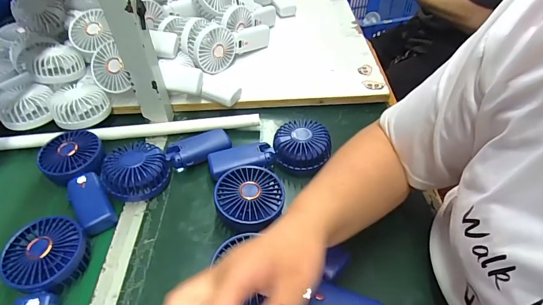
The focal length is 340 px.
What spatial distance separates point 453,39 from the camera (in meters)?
0.867

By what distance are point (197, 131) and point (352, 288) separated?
33.6 centimetres

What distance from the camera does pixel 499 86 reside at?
0.795 ft

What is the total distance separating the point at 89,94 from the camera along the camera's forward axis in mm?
556

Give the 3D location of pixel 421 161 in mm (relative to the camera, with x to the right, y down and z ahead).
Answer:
(154, 9, 348)

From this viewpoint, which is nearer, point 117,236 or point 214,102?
point 117,236

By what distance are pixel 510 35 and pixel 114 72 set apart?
53.7 cm

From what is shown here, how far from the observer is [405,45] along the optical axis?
0.983 m

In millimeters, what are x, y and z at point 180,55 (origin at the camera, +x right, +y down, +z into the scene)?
(-165, -177, 617)

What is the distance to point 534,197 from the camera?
0.225 m

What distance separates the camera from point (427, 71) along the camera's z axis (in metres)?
0.858

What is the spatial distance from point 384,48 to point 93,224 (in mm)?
980

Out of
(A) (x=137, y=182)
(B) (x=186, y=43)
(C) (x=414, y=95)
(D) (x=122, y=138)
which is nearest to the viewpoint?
(C) (x=414, y=95)

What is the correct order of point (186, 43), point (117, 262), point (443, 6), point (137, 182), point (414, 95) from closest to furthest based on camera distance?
point (414, 95) < point (117, 262) < point (137, 182) < point (186, 43) < point (443, 6)

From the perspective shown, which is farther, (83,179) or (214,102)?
(214,102)

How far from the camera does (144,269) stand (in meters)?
0.401

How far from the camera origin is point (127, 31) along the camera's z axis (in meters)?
0.450

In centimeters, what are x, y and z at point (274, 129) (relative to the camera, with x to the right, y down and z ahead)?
(0.5, -4.0, 58.5)

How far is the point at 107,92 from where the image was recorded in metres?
0.570

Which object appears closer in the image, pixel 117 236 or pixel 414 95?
pixel 414 95

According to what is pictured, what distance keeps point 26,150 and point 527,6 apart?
0.665m

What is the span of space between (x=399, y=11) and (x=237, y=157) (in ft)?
5.415

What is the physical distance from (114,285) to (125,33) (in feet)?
1.043
